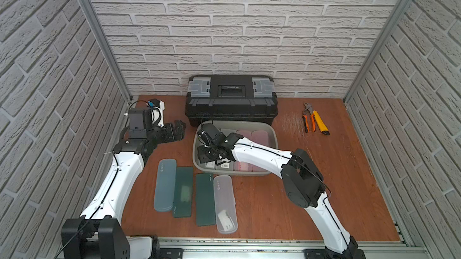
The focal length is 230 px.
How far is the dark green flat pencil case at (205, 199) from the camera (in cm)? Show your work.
Edges: (204, 173), (206, 225)
Actual size: about 19.7 cm
Size in pixels = sqrt((206 - 204)^2 + (225 - 173)^2) = 52 px
Distance from the camera = focal length * actual size / size in pixels = 230 * 19.7 / 52 = 87.1 cm
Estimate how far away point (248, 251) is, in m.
0.788
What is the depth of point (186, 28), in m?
0.972
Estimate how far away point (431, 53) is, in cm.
75.6
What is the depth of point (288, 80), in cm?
118.7
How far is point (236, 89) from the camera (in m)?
1.025
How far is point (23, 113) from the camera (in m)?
0.616
